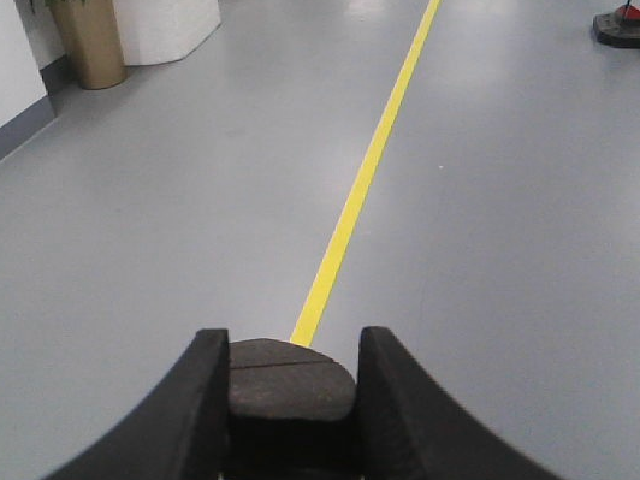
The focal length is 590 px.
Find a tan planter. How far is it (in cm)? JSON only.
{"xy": [86, 23], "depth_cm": 269.5}
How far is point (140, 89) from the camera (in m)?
2.851
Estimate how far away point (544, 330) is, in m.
1.441
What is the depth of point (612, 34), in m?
2.721
